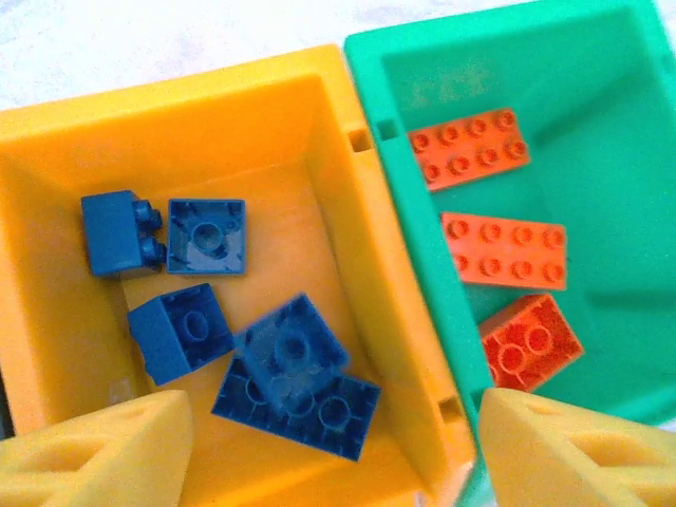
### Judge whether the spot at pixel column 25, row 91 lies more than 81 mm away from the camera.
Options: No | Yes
Yes

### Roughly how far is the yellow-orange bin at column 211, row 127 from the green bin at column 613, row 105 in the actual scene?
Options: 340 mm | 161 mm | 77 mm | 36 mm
161 mm

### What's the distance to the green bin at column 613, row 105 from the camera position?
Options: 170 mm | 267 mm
170 mm

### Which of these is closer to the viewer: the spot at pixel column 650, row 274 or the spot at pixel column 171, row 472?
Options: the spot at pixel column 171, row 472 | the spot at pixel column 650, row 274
the spot at pixel column 171, row 472

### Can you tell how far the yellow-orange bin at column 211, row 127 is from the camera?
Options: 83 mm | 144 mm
144 mm

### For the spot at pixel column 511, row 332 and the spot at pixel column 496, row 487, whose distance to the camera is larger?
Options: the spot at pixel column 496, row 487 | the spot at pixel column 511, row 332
the spot at pixel column 511, row 332

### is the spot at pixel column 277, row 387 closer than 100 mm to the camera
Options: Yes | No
No

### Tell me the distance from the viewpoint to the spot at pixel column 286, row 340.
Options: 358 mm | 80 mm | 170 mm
170 mm

